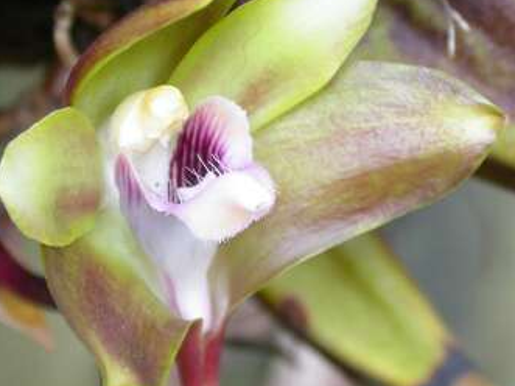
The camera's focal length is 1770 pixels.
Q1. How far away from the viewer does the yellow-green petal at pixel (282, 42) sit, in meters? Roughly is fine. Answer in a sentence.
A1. The distance from the camera to the yellow-green petal at pixel (282, 42) is 0.09 m.

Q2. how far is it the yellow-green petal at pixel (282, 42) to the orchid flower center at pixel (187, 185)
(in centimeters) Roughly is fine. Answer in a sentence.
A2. Between the yellow-green petal at pixel (282, 42) and the orchid flower center at pixel (187, 185), the distance is 1 cm.

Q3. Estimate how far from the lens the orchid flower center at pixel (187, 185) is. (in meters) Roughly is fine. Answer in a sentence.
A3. The orchid flower center at pixel (187, 185) lies at roughly 0.10 m from the camera.

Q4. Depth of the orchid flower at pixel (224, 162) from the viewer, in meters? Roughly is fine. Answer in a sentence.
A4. The depth of the orchid flower at pixel (224, 162) is 0.09 m.

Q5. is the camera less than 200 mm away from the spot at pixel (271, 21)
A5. Yes.

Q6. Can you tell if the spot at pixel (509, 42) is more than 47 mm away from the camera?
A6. Yes.

